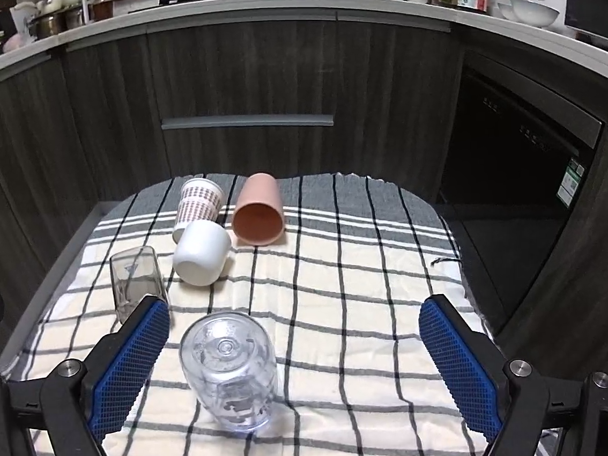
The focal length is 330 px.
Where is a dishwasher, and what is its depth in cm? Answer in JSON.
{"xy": [523, 147], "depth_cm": 61.6}
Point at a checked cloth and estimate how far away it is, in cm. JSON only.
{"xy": [368, 445], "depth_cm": 24.8}
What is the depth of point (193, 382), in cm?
20.8
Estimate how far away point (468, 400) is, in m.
0.070
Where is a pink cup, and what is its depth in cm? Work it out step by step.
Pixel: (257, 219)
Edge pixels: (258, 173), (258, 245)
Size in the image = 245 - 173 = 72 px
Real size ≈ 11.6 cm
Depth = focal length · real size / size in the image = 330 · 11.6 / 72 = 53.2 cm
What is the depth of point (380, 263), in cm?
45.2
